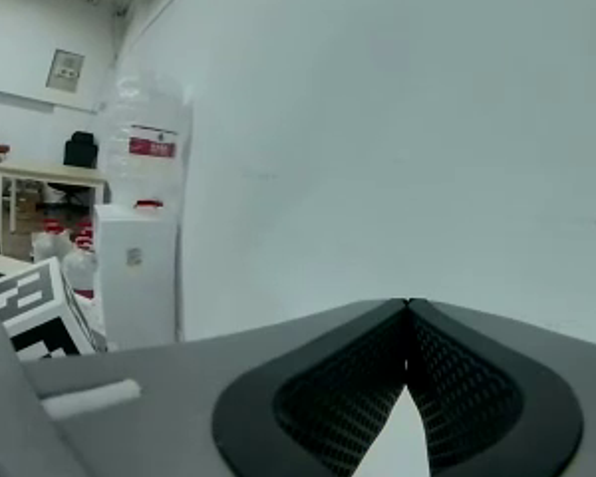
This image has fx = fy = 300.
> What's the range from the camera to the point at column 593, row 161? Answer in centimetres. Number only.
24
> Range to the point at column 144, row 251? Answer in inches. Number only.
44
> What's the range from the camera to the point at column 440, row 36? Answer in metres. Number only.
0.38
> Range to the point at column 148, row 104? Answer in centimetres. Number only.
101
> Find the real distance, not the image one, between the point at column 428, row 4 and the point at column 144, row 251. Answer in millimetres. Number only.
1139
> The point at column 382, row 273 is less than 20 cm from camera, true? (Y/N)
N
